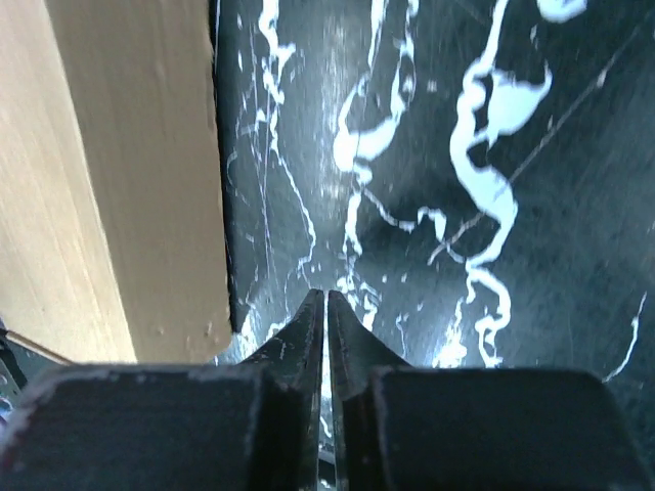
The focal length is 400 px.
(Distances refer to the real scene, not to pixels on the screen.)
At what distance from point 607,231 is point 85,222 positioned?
0.543 feet

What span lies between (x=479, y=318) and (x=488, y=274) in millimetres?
21

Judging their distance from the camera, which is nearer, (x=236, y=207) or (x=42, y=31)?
(x=42, y=31)

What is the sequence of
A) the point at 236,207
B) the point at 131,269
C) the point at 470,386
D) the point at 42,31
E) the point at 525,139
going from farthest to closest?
the point at 236,207 > the point at 131,269 > the point at 525,139 > the point at 42,31 > the point at 470,386

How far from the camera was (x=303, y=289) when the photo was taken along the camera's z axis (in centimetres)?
18.3

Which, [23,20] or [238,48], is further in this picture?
[238,48]

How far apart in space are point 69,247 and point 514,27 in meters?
0.159

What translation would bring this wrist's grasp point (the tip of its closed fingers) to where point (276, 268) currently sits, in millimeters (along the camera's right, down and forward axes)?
(-23, -11, 33)

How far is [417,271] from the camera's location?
155 millimetres

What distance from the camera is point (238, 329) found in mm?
216

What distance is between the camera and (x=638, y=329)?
13.3 centimetres

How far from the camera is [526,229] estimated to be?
5.15 inches

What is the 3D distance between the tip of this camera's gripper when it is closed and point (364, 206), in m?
0.038

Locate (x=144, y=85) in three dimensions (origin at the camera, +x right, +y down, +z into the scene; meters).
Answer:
(-0.056, -0.050, 0.120)

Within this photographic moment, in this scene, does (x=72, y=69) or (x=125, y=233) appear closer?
(x=72, y=69)

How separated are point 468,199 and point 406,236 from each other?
0.087 feet

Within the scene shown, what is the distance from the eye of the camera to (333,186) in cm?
15.1

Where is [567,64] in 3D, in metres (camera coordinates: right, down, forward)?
(0.063, -0.049, 0.105)

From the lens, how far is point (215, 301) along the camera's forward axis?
0.635 feet

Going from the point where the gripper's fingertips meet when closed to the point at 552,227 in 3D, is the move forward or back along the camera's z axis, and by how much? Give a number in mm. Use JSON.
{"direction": "back", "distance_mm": 22}

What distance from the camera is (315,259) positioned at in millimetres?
171

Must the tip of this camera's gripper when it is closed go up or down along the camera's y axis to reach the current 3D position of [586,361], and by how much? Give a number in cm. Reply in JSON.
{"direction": "down", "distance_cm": 2.2}

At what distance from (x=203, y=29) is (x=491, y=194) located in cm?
11.0

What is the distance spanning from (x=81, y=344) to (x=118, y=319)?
0.044 metres

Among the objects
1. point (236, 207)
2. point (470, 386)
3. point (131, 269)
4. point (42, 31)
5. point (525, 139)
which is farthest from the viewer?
point (236, 207)

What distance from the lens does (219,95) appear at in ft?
0.492

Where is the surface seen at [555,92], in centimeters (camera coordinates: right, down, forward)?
(6.2, -4.3, 10.9)
